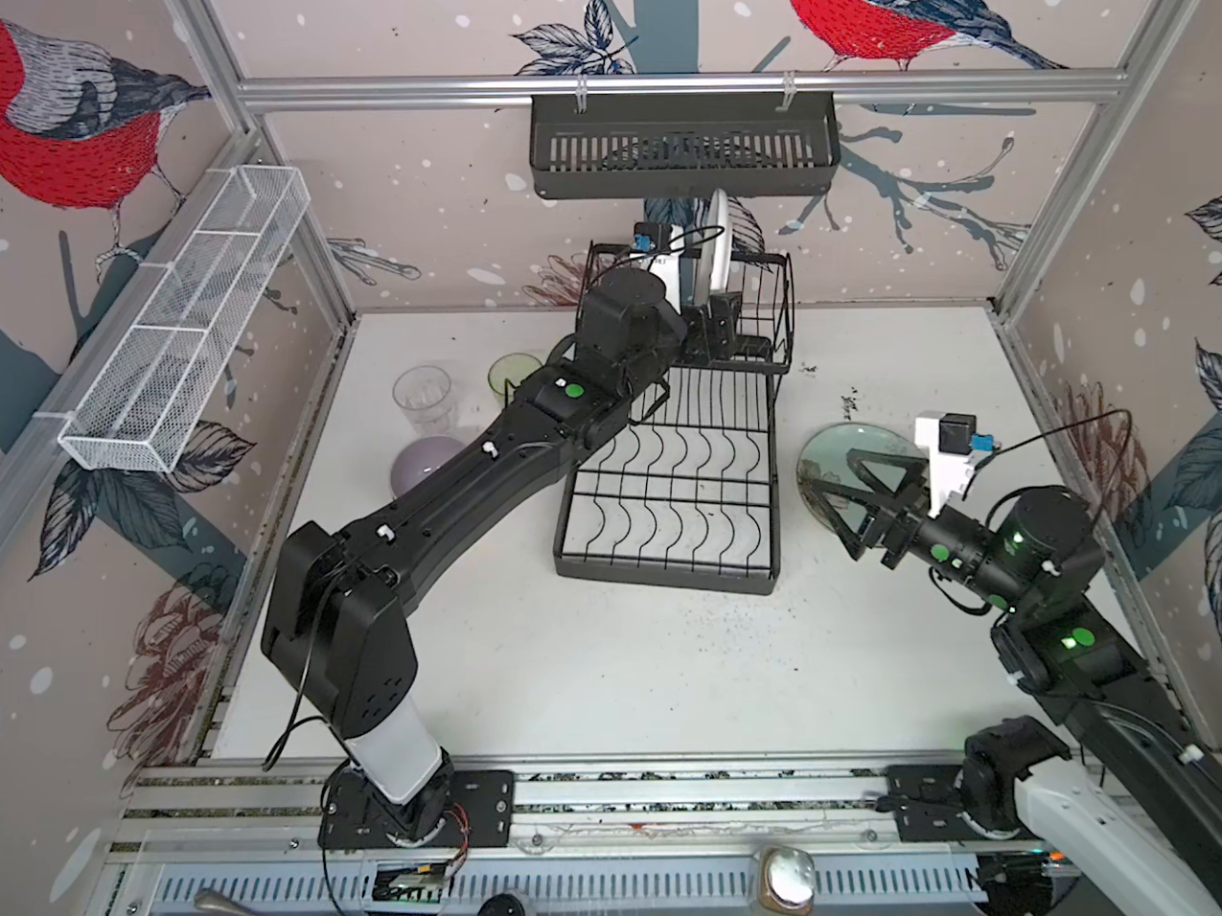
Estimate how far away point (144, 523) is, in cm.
79.7
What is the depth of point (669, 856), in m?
0.72
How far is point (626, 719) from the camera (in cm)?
81.0
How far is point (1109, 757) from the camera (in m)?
0.52
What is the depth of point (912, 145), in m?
1.04
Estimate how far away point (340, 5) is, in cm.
90.1
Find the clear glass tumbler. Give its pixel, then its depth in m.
(423, 394), 1.081 m
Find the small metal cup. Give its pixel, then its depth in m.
(789, 889), 0.613 m
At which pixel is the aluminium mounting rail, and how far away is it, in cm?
(564, 805), 76.3 cm
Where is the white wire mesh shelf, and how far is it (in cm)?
(152, 386), 73.0 cm
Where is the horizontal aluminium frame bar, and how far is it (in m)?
(546, 85), 0.939 m
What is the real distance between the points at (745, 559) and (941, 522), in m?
0.33
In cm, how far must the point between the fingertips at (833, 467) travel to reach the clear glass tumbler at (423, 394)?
65.4
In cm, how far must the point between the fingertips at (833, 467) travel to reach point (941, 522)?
11.4
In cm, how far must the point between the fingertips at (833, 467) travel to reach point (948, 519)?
11.8
